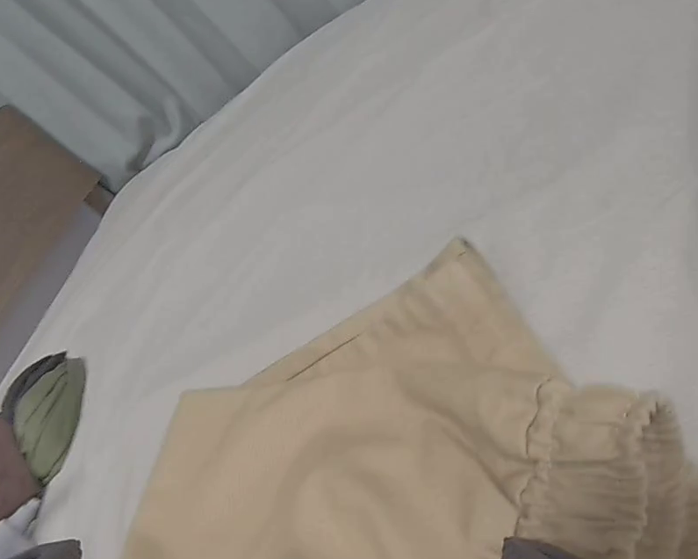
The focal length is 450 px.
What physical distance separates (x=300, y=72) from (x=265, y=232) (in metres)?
0.522

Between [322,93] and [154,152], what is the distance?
2.727 feet

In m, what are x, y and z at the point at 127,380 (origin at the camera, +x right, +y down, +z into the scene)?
(-0.214, 0.096, 0.403)

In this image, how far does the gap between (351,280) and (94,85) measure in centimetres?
120.4

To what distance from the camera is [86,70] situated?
1069mm

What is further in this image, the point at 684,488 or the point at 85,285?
the point at 85,285

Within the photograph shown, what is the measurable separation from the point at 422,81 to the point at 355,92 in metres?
0.125

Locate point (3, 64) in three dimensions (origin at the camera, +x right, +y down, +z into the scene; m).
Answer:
(-0.944, -0.632, 1.006)

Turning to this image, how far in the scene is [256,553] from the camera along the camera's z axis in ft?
0.525

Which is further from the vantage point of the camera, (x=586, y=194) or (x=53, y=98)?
(x=53, y=98)

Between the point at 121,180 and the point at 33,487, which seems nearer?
the point at 33,487

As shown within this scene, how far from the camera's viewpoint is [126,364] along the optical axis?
431 mm

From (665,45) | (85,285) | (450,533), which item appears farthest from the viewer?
(85,285)

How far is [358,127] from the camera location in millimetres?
438

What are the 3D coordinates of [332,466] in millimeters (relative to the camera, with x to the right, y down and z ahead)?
(-5, 71, 167)

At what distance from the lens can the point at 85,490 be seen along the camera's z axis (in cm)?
32.7

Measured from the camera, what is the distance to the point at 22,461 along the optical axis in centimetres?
38.7

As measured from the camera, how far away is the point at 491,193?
0.250m

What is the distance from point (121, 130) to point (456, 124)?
3.835 ft

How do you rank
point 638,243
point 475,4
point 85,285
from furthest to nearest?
point 85,285, point 475,4, point 638,243

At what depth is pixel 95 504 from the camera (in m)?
0.302

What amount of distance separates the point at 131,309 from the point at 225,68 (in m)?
0.840

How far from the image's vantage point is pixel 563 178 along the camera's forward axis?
0.222m
